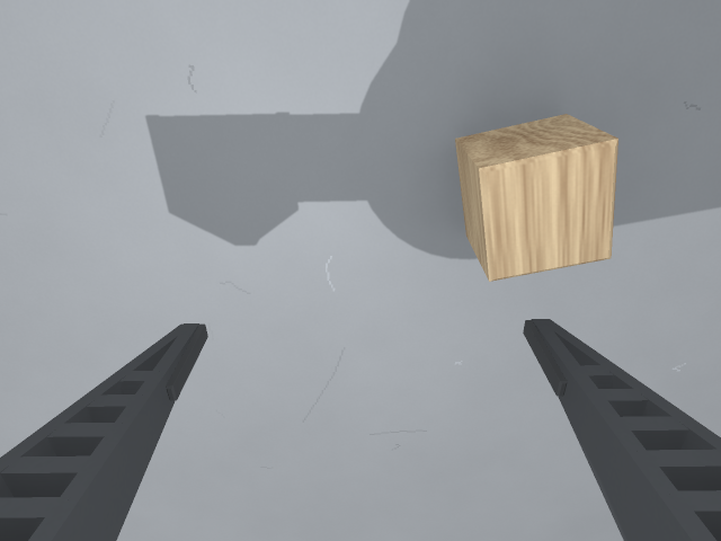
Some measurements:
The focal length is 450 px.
The cube located at <539, 195> lies at roughly 4.1 inches from the camera.
Between the point at <306, 500> and the point at <526, 392>, the one more in the foreground is the point at <526, 392>.
The point at <421, 34> is at a depth of 4.6 inches.
The depth at the point at <219, 480> is 8.0 inches.
The point at <214, 168> has a depth from the camera of 5.2 inches.
The distance between the lens and the point at <134, 129> is 5.0 inches.
Looking through the camera, the point at <25, 356> is about 6.6 inches away.
